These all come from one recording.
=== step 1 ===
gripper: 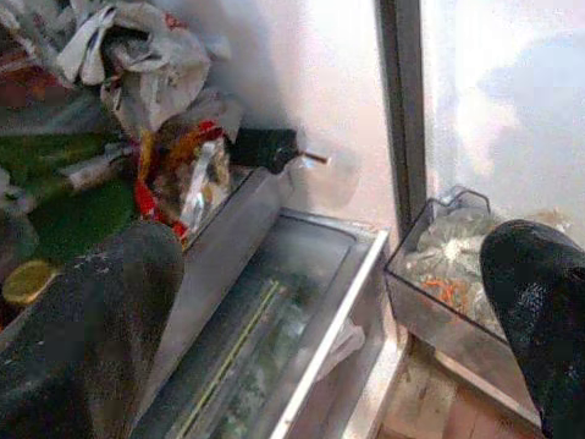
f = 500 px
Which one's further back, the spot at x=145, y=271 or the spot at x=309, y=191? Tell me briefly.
That's the spot at x=309, y=191.
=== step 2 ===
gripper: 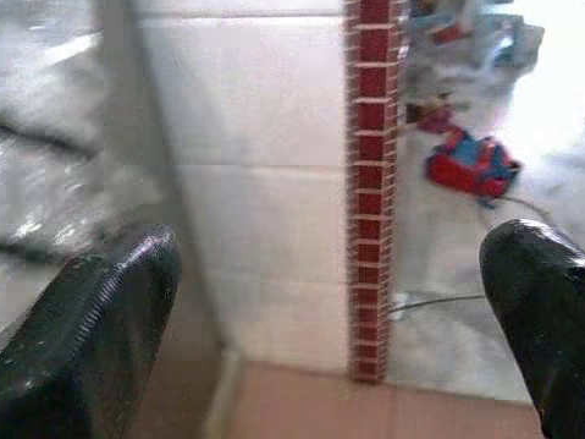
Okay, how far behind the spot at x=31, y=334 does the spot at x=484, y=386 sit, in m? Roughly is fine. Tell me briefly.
Close to 0.96 m.
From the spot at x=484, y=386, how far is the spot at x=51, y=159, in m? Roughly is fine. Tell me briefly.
approx 0.97 m
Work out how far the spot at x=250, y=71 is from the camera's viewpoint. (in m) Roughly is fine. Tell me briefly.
0.75 m from the camera.
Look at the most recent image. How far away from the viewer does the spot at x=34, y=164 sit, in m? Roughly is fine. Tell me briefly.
Maybe 0.32 m.
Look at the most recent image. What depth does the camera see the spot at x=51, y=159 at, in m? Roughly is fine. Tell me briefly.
I'd estimate 0.33 m.
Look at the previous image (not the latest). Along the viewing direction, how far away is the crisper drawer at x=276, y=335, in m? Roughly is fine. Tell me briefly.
I'd estimate 0.56 m.
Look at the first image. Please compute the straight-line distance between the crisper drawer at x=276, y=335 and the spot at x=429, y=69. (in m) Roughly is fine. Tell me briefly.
Best guess: 0.32 m.
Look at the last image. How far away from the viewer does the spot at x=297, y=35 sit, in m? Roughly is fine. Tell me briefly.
The camera is 0.71 m from the spot at x=297, y=35.
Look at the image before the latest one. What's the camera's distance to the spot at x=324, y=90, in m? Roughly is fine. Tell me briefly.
Approximately 0.46 m.
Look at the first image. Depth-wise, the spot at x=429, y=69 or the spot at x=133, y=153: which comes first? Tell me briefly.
the spot at x=429, y=69
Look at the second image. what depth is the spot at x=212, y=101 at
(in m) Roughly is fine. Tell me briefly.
Maybe 0.79 m.
